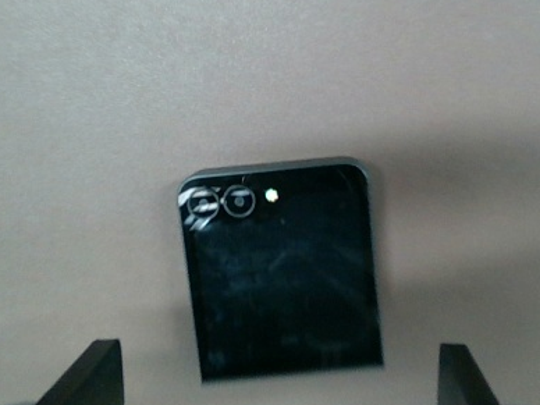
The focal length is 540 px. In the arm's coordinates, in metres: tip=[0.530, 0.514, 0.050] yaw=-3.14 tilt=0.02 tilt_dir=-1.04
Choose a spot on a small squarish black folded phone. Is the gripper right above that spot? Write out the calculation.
Small squarish black folded phone: pixel (284, 270)
Where the gripper would land: (292, 302)
Gap right in the picture ≈ -0.003 m
Gap up in the picture ≈ 0.013 m
Picture right, in the arm's axes = (cos(yaw), sin(yaw)) = (cos(-3.14), sin(-3.14)) = (-1.000, -0.002)
Picture up, in the arm's axes = (-sin(yaw), cos(yaw)) = (0.002, -1.000)
Move = gap right · picture right + gap up · picture up = -0.003 · (-1.000, -0.002) + 0.013 · (0.002, -1.000) = (0.003, -0.013) m
Target = tip + move = (0.530, 0.514) + (0.003, -0.013) = (0.533, 0.501) m
Distance to move = √(0.003² + (-0.013)²) = 0.013 m
Lined up (within 0.02 m)? 0.013 < 0.02, so yes
